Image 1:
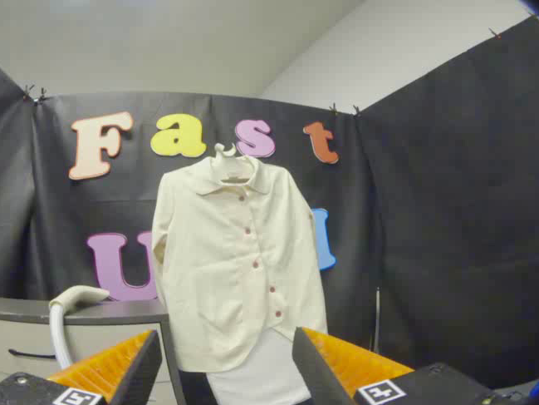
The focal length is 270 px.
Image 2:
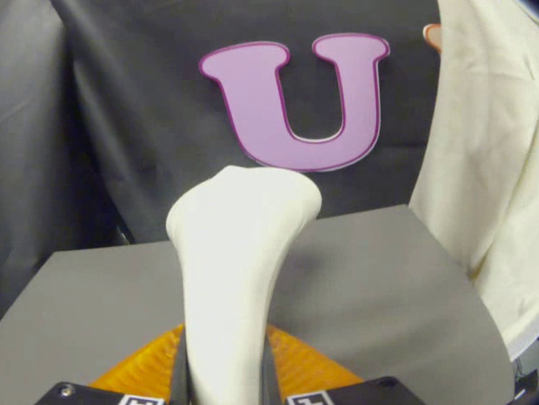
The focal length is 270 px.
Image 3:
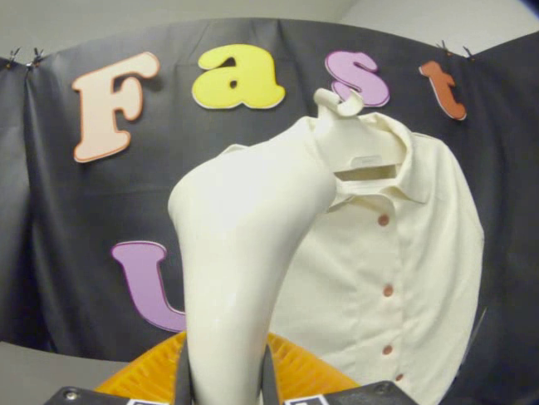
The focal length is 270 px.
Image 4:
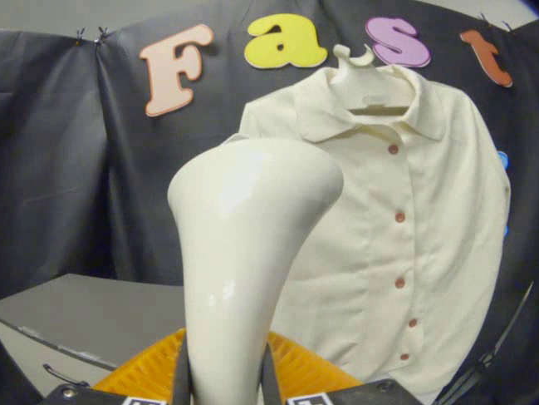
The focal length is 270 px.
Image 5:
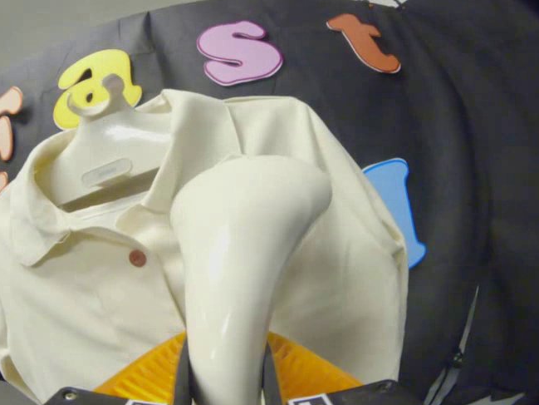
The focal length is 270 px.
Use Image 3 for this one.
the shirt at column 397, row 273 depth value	27.6 centimeters.
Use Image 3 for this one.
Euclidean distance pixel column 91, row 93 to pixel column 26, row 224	44.1 centimeters.
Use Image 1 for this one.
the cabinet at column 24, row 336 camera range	29.3 centimeters.
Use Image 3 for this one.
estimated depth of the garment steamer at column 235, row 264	10.7 centimeters.
